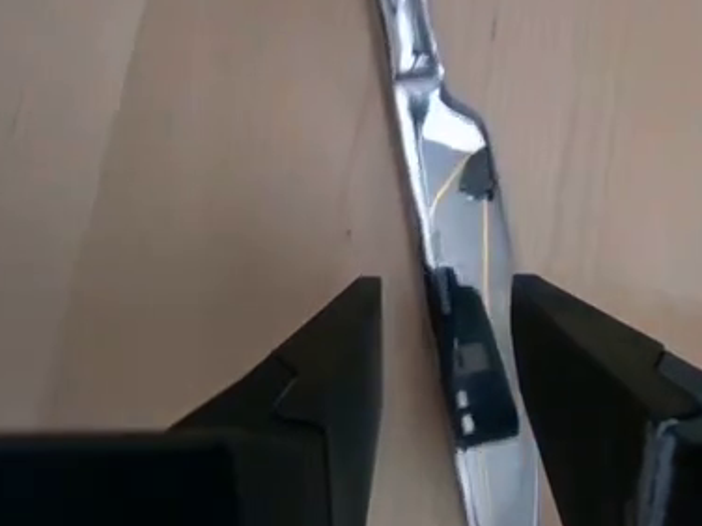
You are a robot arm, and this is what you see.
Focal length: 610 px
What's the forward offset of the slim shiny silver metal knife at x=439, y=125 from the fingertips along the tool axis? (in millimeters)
29
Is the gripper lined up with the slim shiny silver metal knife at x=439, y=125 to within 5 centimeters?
Yep
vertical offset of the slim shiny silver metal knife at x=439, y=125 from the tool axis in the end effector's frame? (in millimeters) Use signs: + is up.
26
